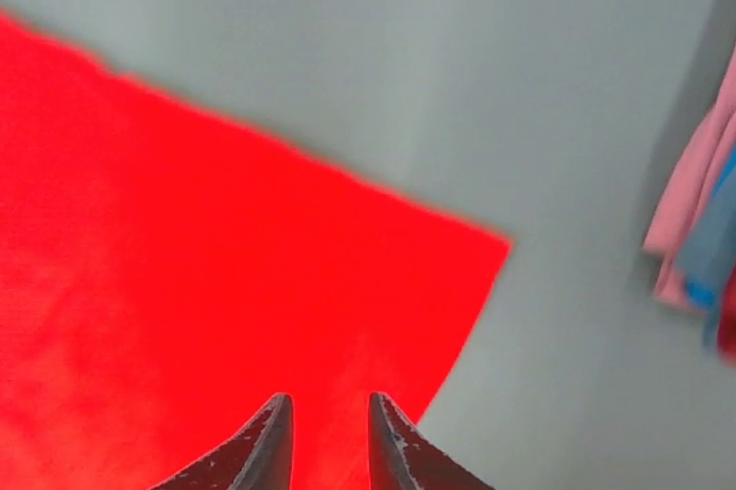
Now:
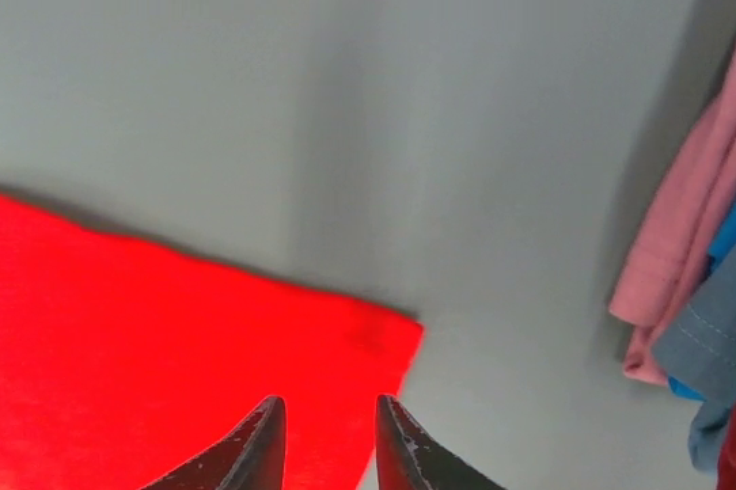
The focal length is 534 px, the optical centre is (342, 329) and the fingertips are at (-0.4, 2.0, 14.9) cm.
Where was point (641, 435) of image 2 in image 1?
[667, 353]
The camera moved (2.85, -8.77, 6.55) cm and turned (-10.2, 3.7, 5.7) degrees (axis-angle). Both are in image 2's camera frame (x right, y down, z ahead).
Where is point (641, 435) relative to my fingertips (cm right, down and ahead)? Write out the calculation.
In image 1: (667, 353)
Lens distortion: small
Without the rotation = (667, 353) rotated by (10.2, -3.7, -5.7) degrees = (621, 228)
Shift in y = 228 - 435 = -207 px
Pixels from centre = 228 - 329 = -101 px
Depth = (focal length * move down - pixels from centre * move ahead) / shift = (534 * (-8.77) - (-101) * 6.55) / (-207) = (-4683.18 - (-661.55)) / (-207) = -4021.63 / (-207) = 19.4 cm
Right of the camera = (x - centre x) * depth / focal length = (641 - 342) * 19.4 / 534 = 10.9 cm
Down from the camera = (y - centre y) * depth / focal length = (435 - 329) * 19.4 / 534 = 3.9 cm
From the fingertips = (right, down, depth) - fingertips = (10.9, 3.9, 19.4) - (-0.4, 2.0, 14.9) = (11.3, 1.9, 4.5) cm
Between the fingers? no
